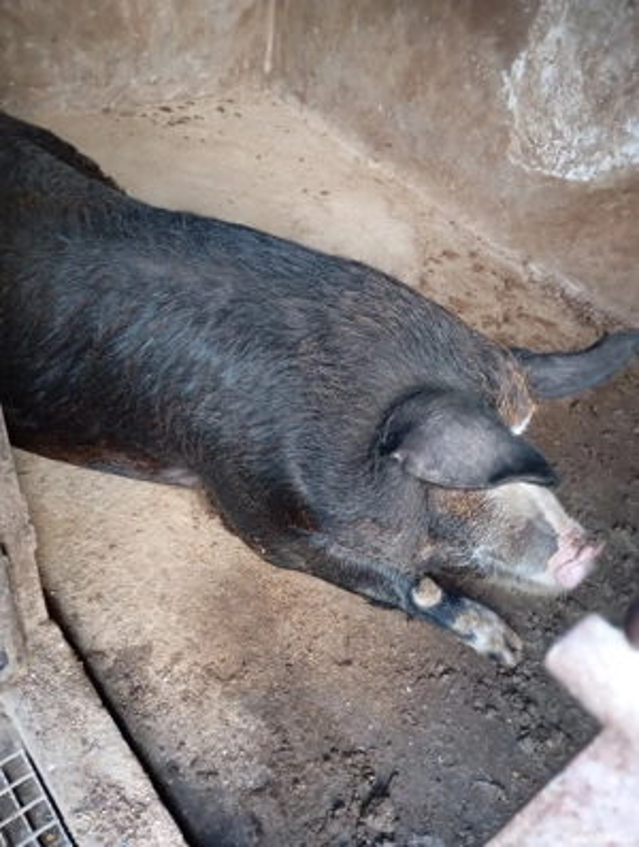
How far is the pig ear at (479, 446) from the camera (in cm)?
110.0
